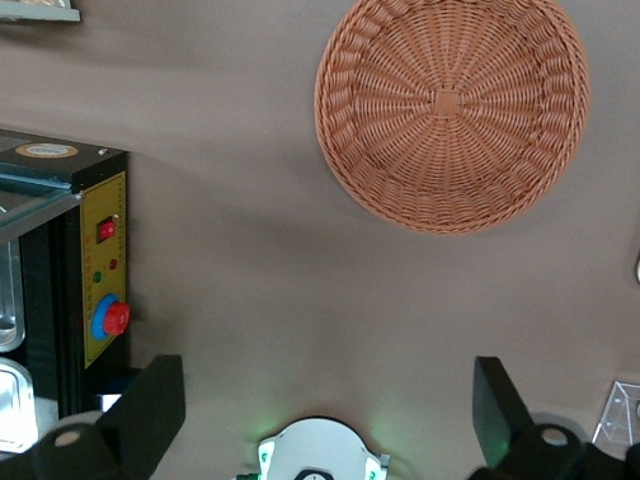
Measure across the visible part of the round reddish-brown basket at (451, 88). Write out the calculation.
Real size ≈ 28.9 cm
Edges: (316, 96), (588, 96)
Size in the image = 588 − 316 = 272 px
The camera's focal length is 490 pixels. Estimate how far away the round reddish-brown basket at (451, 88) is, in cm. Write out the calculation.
Depth = focal length × real size / size in the image = 490 × 28.9 / 272 = 52.1 cm
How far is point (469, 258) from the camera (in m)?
0.646
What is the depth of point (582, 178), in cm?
60.4
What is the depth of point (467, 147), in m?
0.584
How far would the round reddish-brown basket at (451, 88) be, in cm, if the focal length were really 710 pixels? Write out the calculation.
Depth = focal length × real size / size in the image = 710 × 28.9 / 272 = 75.4 cm
